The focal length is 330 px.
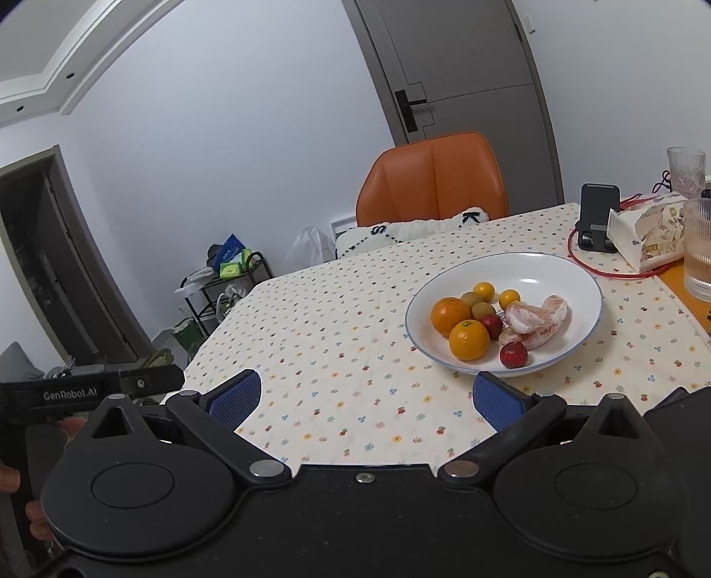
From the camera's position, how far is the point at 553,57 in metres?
1.07

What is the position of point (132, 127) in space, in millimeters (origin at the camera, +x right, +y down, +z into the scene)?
(-1677, -1192, 1717)

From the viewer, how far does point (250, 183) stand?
1877mm

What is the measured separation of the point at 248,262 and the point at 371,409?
1.81 meters

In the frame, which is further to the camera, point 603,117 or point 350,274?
point 603,117

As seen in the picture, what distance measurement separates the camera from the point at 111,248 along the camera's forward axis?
7.164 feet

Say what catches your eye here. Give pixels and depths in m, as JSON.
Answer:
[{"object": "phone stand", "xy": [598, 218], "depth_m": 0.392}, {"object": "white plate", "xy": [551, 271], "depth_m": 0.340}]

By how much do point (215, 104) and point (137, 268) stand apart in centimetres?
153.7

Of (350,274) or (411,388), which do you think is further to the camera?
(350,274)

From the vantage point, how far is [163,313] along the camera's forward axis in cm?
249.9

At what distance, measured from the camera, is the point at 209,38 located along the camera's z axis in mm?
1407

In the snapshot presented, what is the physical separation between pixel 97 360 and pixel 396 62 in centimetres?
382.4

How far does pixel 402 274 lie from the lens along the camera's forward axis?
52.9 cm

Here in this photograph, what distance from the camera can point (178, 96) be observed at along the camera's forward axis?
1.61 m

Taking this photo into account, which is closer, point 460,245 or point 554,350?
point 554,350

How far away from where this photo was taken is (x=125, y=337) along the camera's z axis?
7.897 feet

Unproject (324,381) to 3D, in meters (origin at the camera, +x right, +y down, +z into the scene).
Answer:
(-0.046, 0.098, 0.360)

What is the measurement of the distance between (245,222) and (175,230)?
23.85 inches
